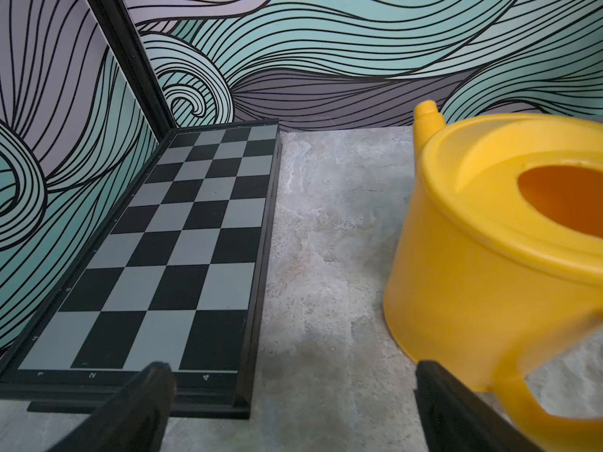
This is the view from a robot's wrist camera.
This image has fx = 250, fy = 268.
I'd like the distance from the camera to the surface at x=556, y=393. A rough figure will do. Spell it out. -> fifteen centimetres
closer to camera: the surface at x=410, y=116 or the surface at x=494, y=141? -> the surface at x=494, y=141
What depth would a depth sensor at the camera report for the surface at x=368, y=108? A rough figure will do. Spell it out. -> forty centimetres
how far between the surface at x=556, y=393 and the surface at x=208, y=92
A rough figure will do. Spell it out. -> fifty centimetres
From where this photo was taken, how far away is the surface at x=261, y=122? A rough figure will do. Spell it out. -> thirty-four centimetres
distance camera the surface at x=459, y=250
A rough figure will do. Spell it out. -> ten centimetres
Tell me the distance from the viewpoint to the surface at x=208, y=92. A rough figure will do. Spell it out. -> forty-one centimetres
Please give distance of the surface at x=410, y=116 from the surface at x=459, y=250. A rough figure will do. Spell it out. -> thirty-six centimetres
